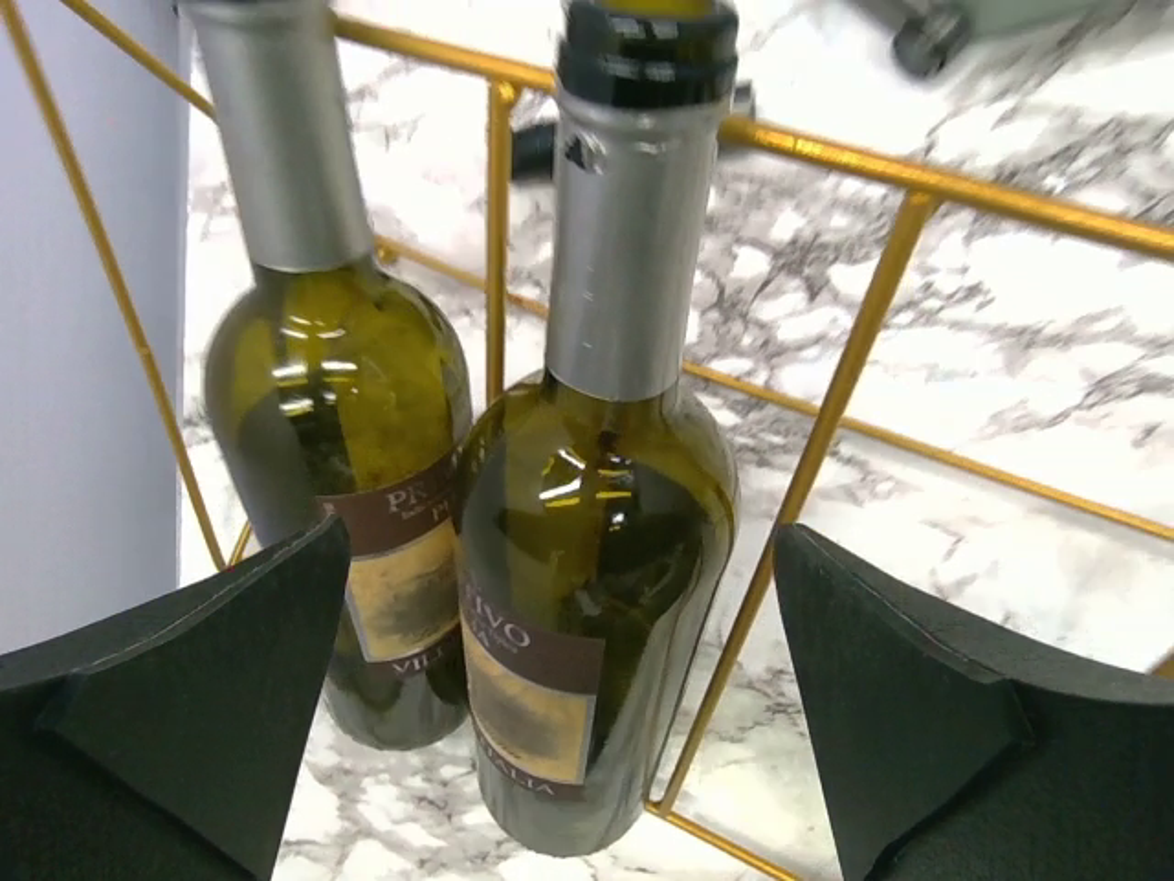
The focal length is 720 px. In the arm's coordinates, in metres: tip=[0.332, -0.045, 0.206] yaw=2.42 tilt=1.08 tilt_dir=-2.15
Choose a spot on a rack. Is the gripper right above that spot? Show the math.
Rack: pixel (956, 186)
Going straight down, the gripper lands at: (569, 542)
Offset right in the image ~ 0.076 m
Offset up in the image ~ 0.056 m
Image right, in the arm's axes = (cos(yaw), sin(yaw)) = (cos(2.42), sin(2.42)) = (-0.751, 0.661)
Image up, in the arm's axes = (-sin(yaw), cos(yaw)) = (-0.661, -0.751)
Move = offset right * image right + offset up * image up = 0.076 * (-0.751, 0.661) + 0.056 * (-0.661, -0.751) = (-0.094, 0.008) m
New position = tip + move = (0.332, -0.045) + (-0.094, 0.008) = (0.238, -0.037) m
Length of the move = sqrt((-0.094)**2 + 0.008**2) = 0.094 m
Lined up (within 0.02 m)? 0.094 >= 0.02, so no
